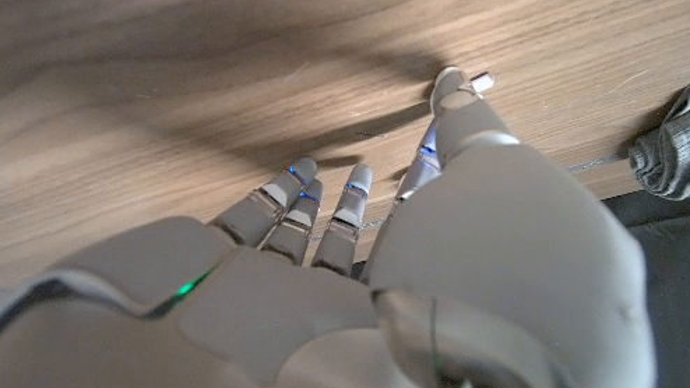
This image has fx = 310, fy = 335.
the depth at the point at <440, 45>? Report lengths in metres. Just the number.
0.132
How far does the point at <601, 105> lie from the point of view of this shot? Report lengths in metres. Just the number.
0.201
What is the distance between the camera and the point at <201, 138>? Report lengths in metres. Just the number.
0.152
